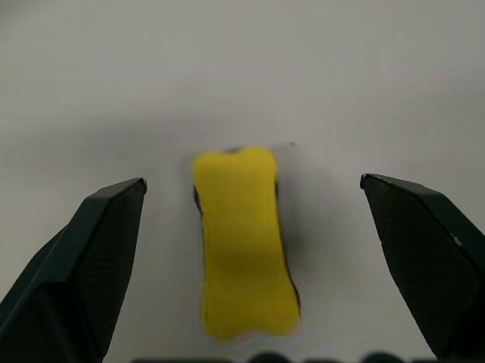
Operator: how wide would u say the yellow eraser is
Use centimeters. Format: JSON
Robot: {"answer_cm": 2.8}
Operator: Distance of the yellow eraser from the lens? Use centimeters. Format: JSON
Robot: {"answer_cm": 12.0}
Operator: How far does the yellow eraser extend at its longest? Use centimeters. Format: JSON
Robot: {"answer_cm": 6.6}
